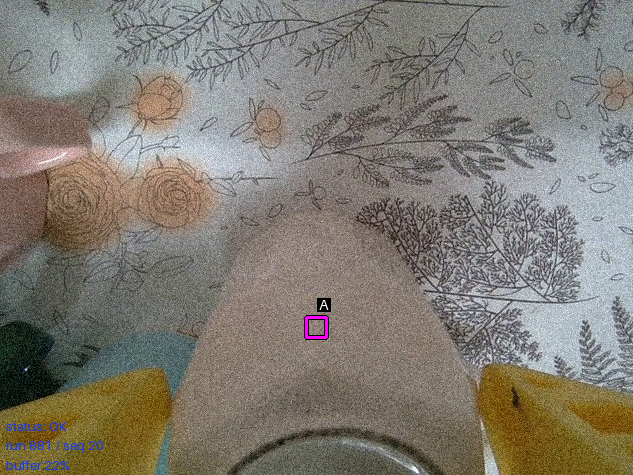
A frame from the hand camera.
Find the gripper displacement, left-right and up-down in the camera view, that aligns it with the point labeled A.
left 0.2 cm and up 2.4 cm

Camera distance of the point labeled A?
7.5 cm

